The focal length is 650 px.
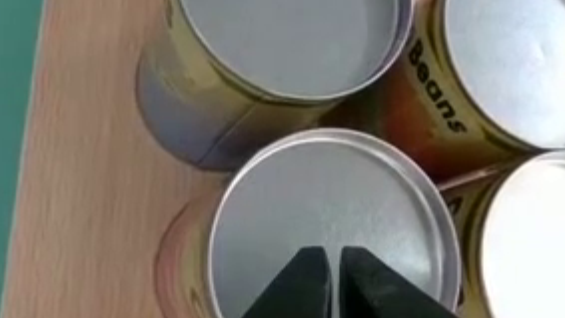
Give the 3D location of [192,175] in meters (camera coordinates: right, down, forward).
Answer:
(-0.035, 0.006, 0.256)

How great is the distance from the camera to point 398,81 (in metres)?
0.208

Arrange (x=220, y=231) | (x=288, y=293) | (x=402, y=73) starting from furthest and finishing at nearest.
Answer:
(x=402, y=73) > (x=220, y=231) > (x=288, y=293)

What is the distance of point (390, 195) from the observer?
0.173m

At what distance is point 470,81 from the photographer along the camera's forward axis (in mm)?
188

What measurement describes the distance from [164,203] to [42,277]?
0.168 ft

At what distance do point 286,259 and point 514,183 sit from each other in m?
0.073

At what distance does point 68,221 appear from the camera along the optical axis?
0.238 m

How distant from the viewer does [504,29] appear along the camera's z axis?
19.7cm

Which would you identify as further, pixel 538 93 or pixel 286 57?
pixel 538 93

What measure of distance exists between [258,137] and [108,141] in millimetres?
75

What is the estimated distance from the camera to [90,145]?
246mm

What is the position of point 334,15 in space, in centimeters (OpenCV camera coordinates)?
(1.4, -4.0, 18.2)

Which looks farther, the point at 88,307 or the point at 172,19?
the point at 88,307

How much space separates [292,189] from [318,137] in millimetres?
16

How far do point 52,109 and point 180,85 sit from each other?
0.074 m

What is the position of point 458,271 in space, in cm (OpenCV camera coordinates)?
(4.7, 3.0, 17.2)

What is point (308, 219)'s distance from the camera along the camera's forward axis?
16.5 cm

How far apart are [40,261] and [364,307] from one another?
177 millimetres

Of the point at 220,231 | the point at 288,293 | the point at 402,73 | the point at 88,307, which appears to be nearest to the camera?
the point at 288,293

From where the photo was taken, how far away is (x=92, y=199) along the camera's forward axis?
24.2 cm

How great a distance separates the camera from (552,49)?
20.3 cm

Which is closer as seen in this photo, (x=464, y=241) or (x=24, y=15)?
(x=464, y=241)
